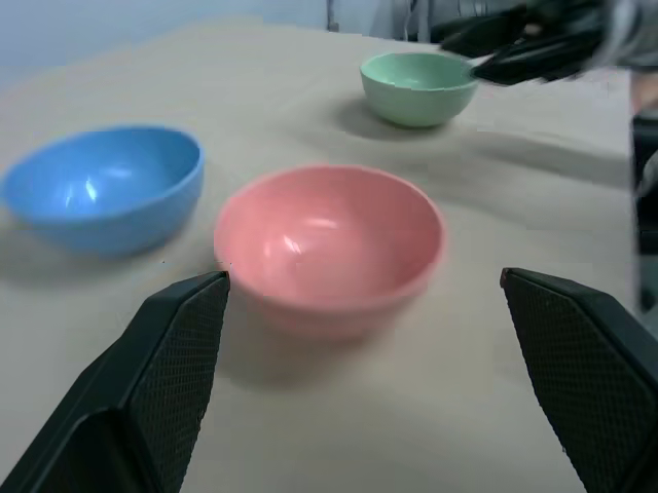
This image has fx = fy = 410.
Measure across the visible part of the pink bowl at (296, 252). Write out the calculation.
Physical size ≈ 12.8 cm
Opposite edges: (216, 252), (442, 252)
Size in pixels = 442 - 216 = 226 px
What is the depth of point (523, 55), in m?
0.28
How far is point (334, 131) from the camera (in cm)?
43.8
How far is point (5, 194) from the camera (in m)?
0.26
